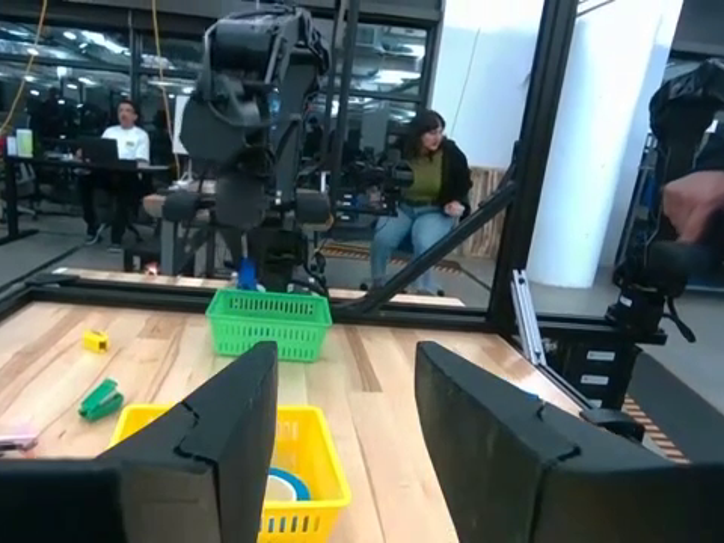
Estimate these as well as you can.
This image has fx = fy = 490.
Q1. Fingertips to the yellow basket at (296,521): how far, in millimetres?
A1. 224

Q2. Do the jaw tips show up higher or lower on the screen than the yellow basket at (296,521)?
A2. higher

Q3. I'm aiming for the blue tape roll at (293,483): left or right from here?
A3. left

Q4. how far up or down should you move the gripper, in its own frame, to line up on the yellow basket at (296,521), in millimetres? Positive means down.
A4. 183

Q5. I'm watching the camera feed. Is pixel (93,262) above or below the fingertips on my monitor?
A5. above

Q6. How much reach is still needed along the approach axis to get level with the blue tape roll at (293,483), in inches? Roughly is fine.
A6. 7

